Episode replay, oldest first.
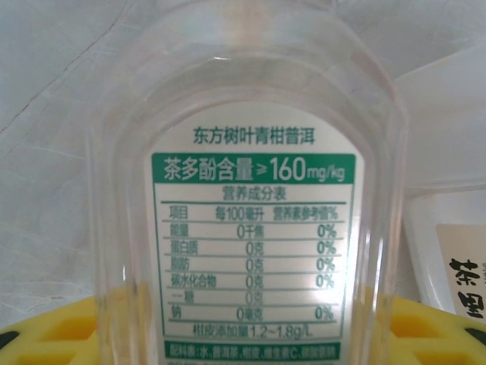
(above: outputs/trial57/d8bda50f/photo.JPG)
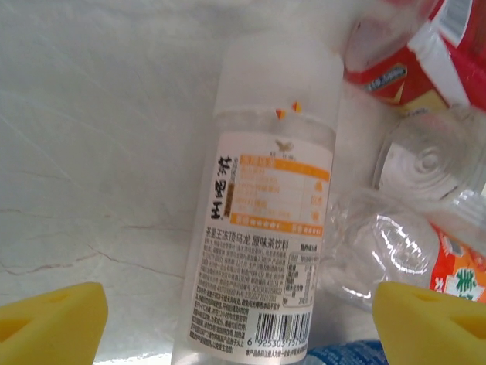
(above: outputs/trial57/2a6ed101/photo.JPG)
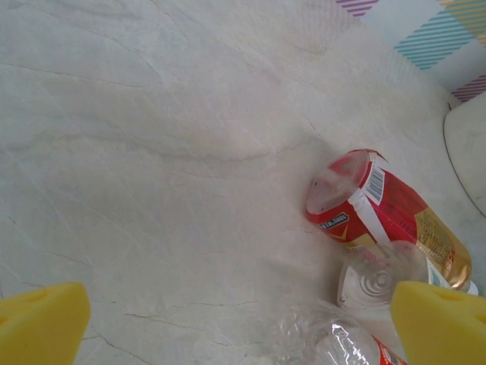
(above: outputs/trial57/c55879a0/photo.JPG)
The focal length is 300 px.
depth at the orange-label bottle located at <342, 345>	175 mm
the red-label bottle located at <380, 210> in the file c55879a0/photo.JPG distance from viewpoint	221 mm
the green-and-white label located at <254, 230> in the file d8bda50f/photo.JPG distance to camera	52 mm
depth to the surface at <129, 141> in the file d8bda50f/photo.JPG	120 mm
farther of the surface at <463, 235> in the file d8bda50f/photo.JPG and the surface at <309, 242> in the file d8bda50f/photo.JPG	The surface at <463, 235> in the file d8bda50f/photo.JPG
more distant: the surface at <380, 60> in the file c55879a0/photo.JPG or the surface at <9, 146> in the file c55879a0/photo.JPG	The surface at <380, 60> in the file c55879a0/photo.JPG
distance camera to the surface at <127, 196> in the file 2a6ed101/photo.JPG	145 mm
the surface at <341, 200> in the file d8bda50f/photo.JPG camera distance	52 mm
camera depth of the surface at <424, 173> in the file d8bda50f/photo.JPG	84 mm
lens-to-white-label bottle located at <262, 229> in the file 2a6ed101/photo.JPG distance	110 mm
